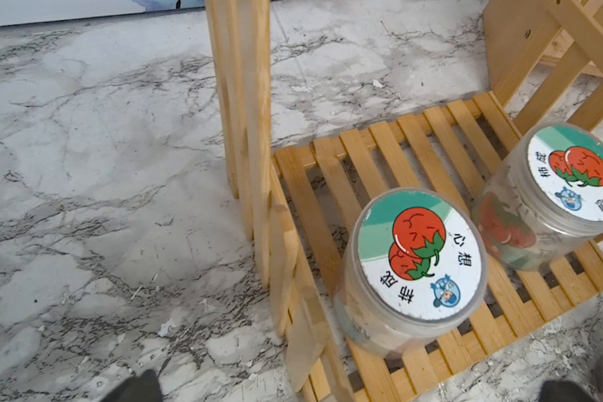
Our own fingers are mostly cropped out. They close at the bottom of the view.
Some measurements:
> How far forward, along the gripper's axis, is the jar located at (557, 197) from the tips of the jaws? Use a full sentence.
Measured along the approach axis, the fingertips are short of the jar located at (557, 197) by 0.173 m.
> What's the horizontal offset of the jar located at (557, 197) from the tool tip in this view? Use a full sentence.
The off-center distance of the jar located at (557, 197) from the gripper centerline is 0.141 m to the right.
